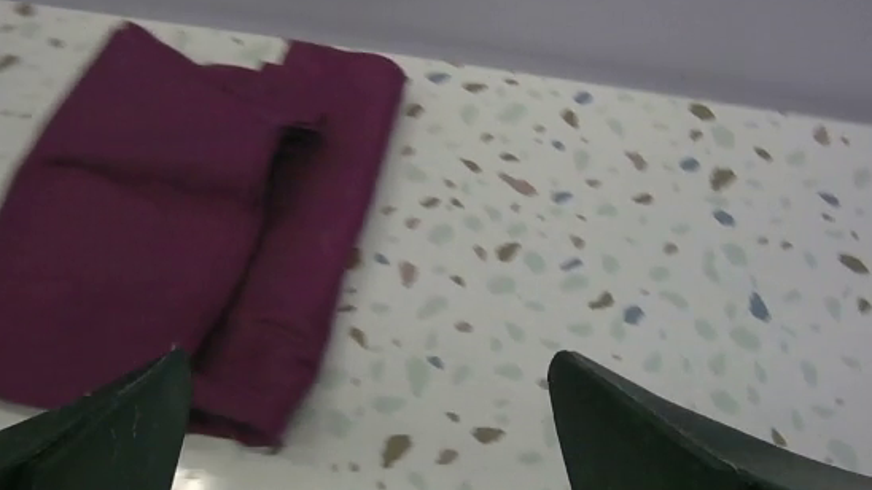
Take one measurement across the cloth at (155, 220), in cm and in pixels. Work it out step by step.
Real size ≈ 24.3 cm
Edges: (14, 177), (340, 276)
Size in pixels = √((340 − 14)² + (276 − 177)²) = 341 px
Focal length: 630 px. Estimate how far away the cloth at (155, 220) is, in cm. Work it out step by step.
Depth = focal length × real size ÷ size in pixels = 630 × 24.3 ÷ 341 = 44.9 cm
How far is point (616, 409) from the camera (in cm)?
11.0
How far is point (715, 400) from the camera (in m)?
0.40
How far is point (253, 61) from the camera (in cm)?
53.6
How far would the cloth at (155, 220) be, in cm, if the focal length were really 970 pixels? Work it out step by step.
Depth = focal length × real size ÷ size in pixels = 970 × 24.3 ÷ 341 = 69.1 cm
